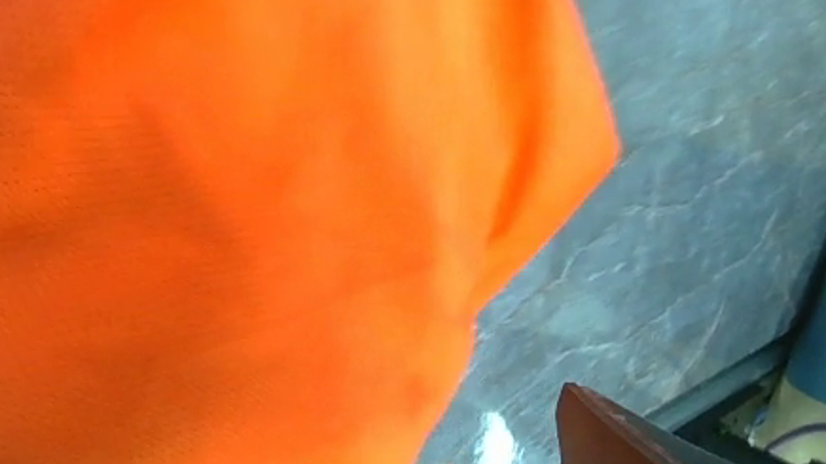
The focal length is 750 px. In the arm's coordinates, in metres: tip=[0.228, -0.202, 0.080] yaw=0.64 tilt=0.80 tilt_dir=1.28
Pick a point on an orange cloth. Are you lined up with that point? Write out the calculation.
Orange cloth: at (144, 163)
Going straight down, the gripper lands at: (179, 300)
Gap right in the picture ≈ -0.022 m
Gap up in the picture ≈ 0.048 m
Picture right, in the arm's axes = (cos(yaw), sin(yaw)) = (cos(0.64), sin(0.64)) = (0.802, 0.597)
Picture up, in the arm's axes = (-sin(yaw), cos(yaw)) = (-0.597, 0.802)
Move = gap right × picture right + gap up × picture up = -0.022 × (0.802, 0.597) + 0.048 × (-0.597, 0.802) = (-0.046, 0.025) m
Goal = tip + move = (0.228, -0.202) + (-0.046, 0.025) = (0.182, -0.177) m
Distance to move = √((-0.046)² + 0.025²) = 0.052 m
Lined up (within 0.02 m)? 0.052 ≥ 0.02, so no
